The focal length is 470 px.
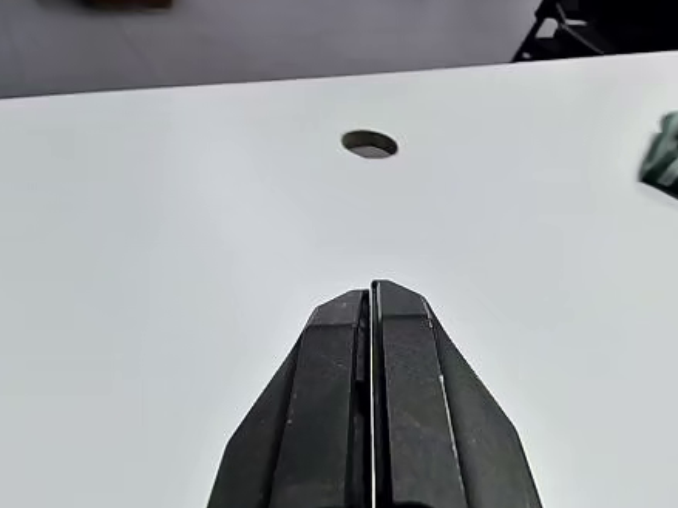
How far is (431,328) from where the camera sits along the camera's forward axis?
73 mm

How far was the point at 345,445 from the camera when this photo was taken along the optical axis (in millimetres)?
58

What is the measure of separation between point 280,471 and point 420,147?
39.0cm

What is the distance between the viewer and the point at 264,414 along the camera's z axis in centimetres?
6.3

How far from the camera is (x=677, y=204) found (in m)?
0.413

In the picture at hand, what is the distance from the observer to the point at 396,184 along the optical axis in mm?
374

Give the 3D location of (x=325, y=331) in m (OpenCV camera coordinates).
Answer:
(-0.002, 0.013, 0.077)

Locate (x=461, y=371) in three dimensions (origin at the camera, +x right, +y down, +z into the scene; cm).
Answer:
(1.7, 1.7, 6.6)

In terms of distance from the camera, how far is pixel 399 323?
0.074m

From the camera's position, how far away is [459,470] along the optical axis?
0.181 feet

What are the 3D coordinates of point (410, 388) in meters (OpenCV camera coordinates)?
(0.010, 0.019, 0.063)

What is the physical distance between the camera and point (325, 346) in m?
0.073

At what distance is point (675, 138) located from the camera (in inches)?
17.45
